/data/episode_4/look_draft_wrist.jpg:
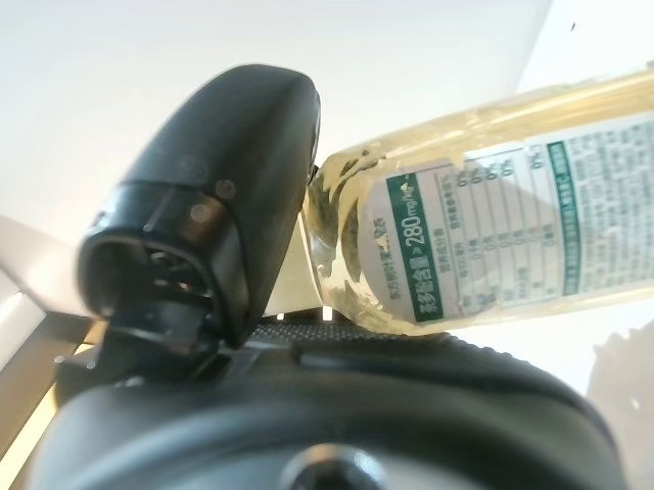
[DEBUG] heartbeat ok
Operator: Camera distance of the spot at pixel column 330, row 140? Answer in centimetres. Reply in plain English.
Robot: The distance between the lens and the spot at pixel column 330, row 140 is 33.4 cm.
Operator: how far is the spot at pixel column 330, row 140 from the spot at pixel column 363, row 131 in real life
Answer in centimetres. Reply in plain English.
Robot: As the crow flies, the spot at pixel column 363, row 131 to the spot at pixel column 330, row 140 is 3.5 cm.
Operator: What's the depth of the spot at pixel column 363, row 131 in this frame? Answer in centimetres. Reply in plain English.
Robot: The camera is separated from the spot at pixel column 363, row 131 by 32.2 cm.
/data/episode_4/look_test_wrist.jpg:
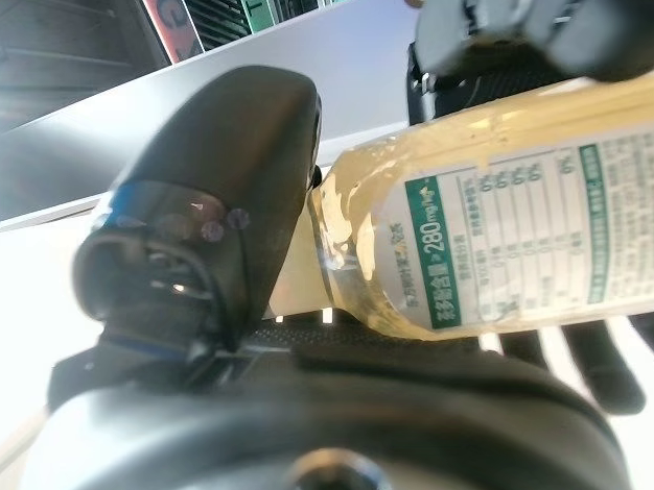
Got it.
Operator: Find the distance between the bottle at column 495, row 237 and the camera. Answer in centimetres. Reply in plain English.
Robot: The estimated depth of the bottle at column 495, row 237 from the camera is 7.7 cm.
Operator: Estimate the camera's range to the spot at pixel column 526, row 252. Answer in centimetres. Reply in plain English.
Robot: Relative to the camera, the spot at pixel column 526, row 252 sits at a depth of 7.8 cm.
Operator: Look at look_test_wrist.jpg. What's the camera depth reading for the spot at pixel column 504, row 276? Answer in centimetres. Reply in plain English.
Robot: Along the camera's viewing axis, the spot at pixel column 504, row 276 is 7.8 cm out.
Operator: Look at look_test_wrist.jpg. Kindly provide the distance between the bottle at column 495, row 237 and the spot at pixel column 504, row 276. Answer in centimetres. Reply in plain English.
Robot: The segment joining the bottle at column 495, row 237 and the spot at pixel column 504, row 276 has a length of 1.0 cm.
